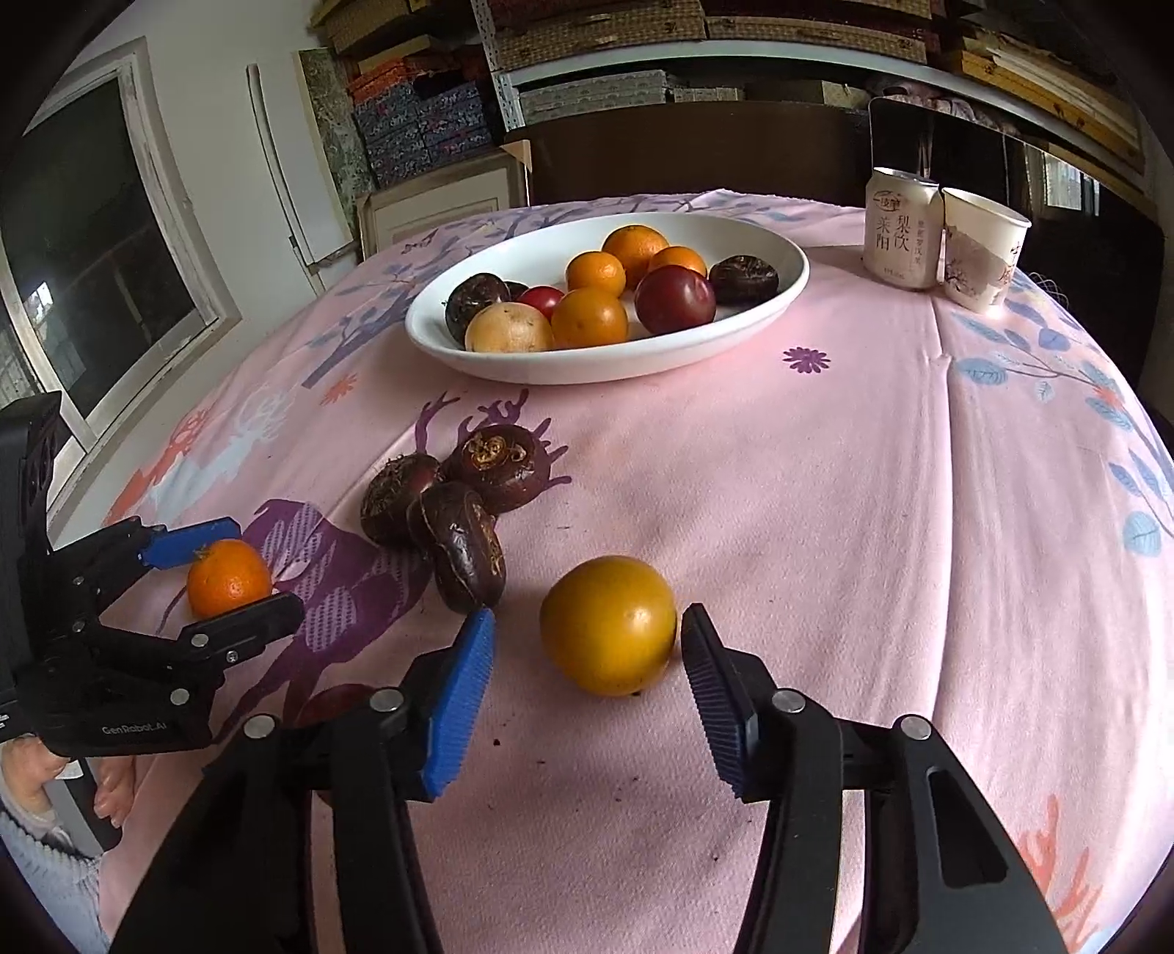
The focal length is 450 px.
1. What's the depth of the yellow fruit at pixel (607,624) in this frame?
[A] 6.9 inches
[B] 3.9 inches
B
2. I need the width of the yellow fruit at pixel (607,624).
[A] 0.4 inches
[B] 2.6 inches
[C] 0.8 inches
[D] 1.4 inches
D
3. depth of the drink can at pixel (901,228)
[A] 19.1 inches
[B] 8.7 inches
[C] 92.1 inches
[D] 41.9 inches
B
